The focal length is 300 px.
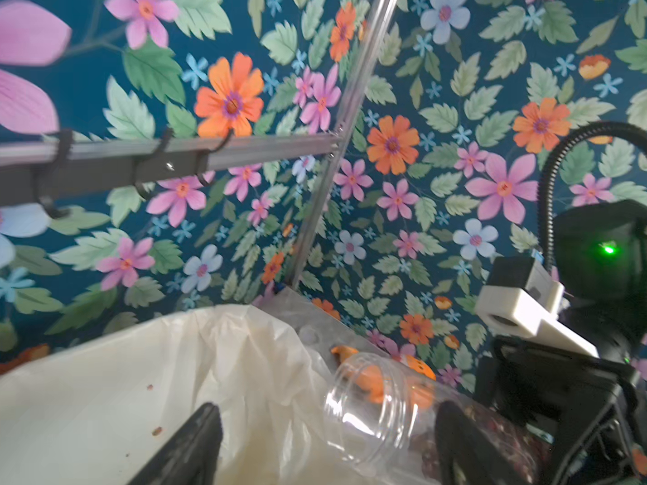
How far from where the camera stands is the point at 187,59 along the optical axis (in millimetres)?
324

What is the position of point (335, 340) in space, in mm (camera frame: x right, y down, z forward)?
(29, 233, 766)

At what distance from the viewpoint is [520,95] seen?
1.766 feet

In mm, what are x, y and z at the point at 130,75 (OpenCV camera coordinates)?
(-179, -146, 290)

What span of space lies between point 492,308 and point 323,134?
0.517 meters

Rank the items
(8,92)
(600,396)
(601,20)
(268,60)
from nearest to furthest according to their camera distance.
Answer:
(600,396) < (8,92) < (268,60) < (601,20)

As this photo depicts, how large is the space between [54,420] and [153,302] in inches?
10.25

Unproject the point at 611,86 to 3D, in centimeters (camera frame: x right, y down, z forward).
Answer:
(47.4, -24.0, 48.1)

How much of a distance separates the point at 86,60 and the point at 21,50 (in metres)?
0.040

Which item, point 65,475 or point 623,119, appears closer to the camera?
point 65,475

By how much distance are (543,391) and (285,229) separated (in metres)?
0.599

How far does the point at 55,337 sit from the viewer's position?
1.202 feet

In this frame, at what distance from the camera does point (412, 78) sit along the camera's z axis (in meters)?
0.609

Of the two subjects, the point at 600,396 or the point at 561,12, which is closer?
the point at 600,396

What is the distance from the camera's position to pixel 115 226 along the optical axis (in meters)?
0.358

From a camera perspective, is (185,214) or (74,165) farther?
(185,214)

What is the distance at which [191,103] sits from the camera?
0.355 meters

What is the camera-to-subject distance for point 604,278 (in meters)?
0.230

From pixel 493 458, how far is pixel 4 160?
12.66 inches

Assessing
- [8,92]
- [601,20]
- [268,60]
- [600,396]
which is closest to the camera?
[600,396]

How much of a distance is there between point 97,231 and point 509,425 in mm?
417

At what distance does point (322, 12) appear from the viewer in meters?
0.458

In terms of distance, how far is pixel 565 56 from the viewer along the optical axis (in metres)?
0.494
